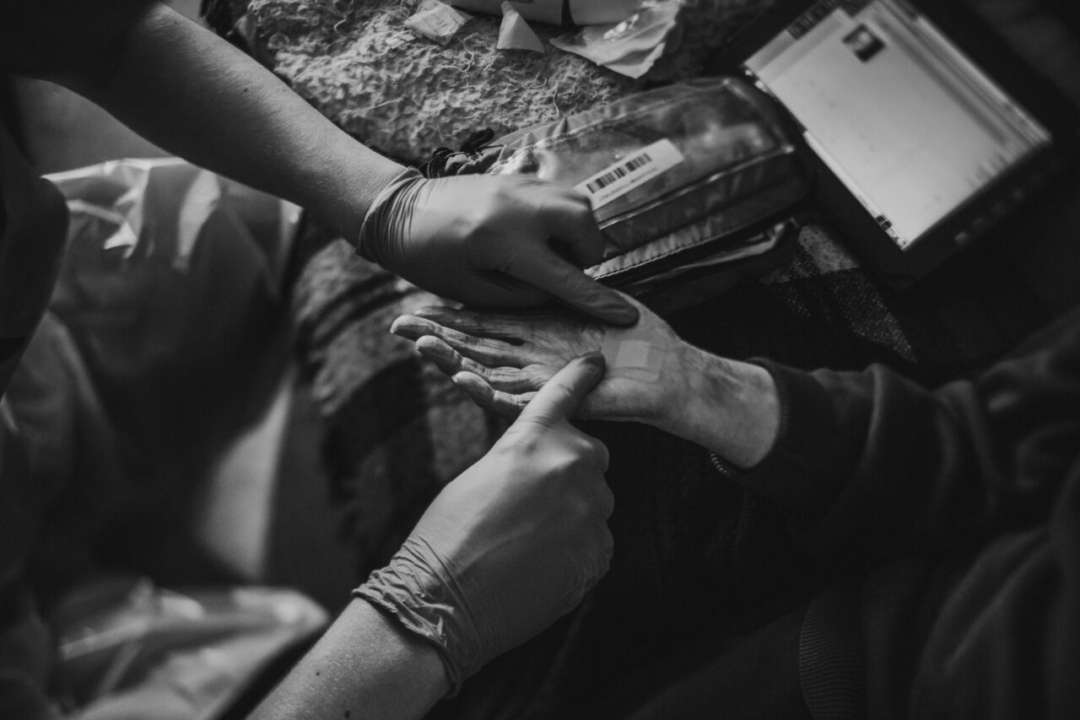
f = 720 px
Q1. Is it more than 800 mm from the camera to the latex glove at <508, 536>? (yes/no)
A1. no

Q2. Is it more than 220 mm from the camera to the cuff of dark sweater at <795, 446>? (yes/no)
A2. yes

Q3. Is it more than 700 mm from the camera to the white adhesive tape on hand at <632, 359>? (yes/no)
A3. no

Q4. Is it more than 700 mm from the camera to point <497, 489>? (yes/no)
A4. no

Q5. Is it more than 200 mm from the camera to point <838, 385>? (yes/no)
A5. yes

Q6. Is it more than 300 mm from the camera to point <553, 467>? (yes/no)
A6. yes

